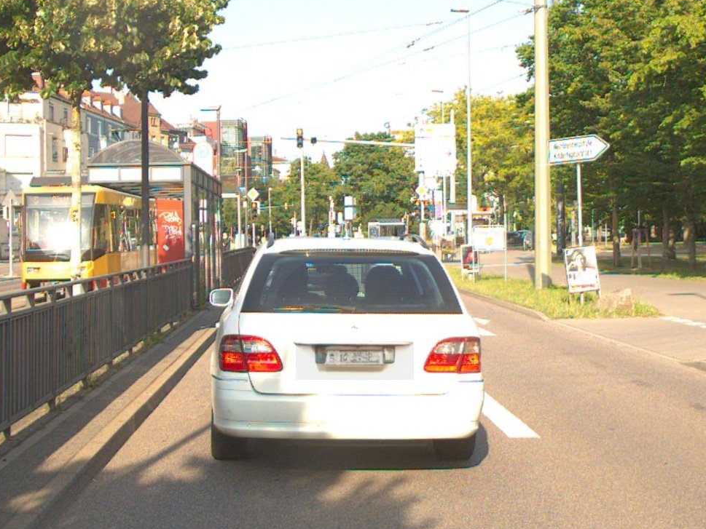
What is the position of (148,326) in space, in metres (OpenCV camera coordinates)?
(-2.59, 0.74, 14.79)

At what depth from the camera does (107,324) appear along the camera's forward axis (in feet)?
38.3

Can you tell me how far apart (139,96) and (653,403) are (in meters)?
6.55

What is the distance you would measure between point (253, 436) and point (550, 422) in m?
3.59

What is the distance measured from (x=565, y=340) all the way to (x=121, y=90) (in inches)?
316

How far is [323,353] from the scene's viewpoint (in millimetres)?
6999

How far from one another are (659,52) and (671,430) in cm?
2252

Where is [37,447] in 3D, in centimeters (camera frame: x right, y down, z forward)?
(-206, 114, 768)

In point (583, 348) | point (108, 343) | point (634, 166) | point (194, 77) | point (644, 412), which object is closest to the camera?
point (644, 412)

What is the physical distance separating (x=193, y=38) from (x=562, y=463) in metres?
6.70

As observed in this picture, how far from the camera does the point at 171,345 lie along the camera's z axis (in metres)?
14.8

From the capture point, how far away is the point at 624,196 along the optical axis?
40.7 meters

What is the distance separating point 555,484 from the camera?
7171mm

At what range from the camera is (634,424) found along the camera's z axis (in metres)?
9.56

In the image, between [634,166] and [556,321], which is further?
[634,166]

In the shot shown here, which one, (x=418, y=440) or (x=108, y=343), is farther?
(x=108, y=343)

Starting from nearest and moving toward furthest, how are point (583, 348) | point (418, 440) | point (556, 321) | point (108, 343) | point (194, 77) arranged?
point (418, 440) < point (108, 343) < point (194, 77) < point (583, 348) < point (556, 321)

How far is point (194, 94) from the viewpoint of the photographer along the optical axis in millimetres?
13553

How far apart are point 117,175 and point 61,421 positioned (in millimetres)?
12447

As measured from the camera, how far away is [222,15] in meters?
13.8

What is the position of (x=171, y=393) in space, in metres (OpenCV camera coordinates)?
(-1.75, 1.18, 11.32)

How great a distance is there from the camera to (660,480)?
7.29m
